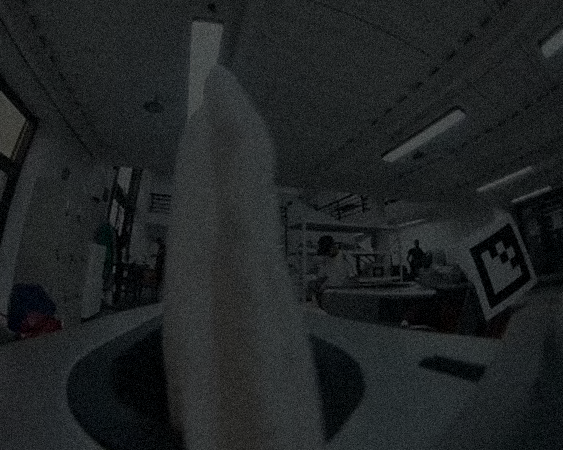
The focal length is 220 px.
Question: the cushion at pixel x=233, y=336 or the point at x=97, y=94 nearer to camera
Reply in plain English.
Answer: The nearer one is the cushion at pixel x=233, y=336.

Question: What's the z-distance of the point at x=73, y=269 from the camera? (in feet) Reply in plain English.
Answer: 5.8 feet, roughly.

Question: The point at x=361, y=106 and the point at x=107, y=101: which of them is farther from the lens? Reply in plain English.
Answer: The point at x=361, y=106 is more distant.

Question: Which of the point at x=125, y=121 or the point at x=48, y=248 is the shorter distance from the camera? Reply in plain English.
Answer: Should be the point at x=48, y=248.

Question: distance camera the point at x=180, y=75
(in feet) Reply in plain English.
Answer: Close to 5.5 feet.

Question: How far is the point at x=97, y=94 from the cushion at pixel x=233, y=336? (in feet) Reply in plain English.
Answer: The distance is about 9.4 feet.

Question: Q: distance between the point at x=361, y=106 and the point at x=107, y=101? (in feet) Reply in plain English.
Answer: Approximately 9.7 feet.

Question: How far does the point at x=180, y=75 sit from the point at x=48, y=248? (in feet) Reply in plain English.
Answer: About 7.0 feet, straight-line.

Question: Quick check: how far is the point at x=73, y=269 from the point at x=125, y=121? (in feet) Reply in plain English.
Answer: Somewhere around 6.4 feet.

